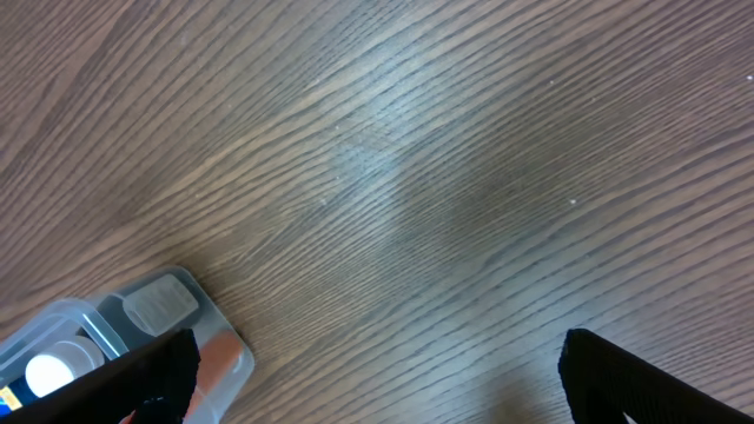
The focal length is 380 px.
Tell me how the hand must move, in its own frame, to be at the white cap. Use m. Format: JSON Positive means right and down and forward.
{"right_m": -0.166, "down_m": 0.090, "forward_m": 0.083}
